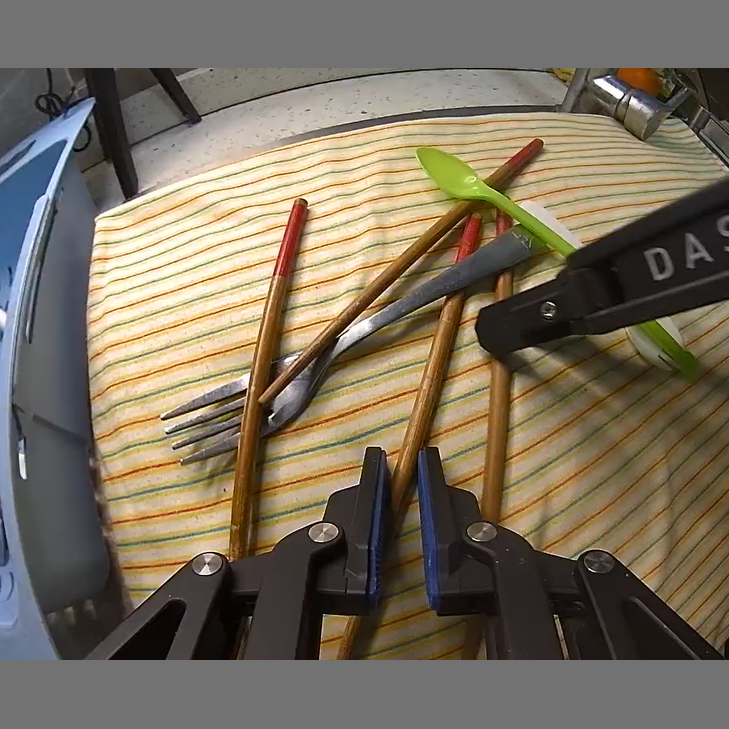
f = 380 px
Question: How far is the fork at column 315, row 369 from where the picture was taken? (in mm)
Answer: 139 millimetres

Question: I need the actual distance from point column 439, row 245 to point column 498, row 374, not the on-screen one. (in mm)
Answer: 66 millimetres

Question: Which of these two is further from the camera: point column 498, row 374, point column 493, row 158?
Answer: point column 493, row 158

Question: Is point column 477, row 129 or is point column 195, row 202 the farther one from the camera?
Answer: point column 477, row 129

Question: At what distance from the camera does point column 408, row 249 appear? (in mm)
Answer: 154 millimetres

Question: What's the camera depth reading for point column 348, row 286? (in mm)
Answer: 154 millimetres

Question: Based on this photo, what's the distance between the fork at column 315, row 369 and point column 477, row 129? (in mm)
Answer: 186 millimetres

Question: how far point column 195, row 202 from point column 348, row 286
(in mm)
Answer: 103 millimetres

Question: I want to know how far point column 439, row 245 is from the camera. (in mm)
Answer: 164 millimetres

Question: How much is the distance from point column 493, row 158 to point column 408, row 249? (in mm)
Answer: 99 millimetres

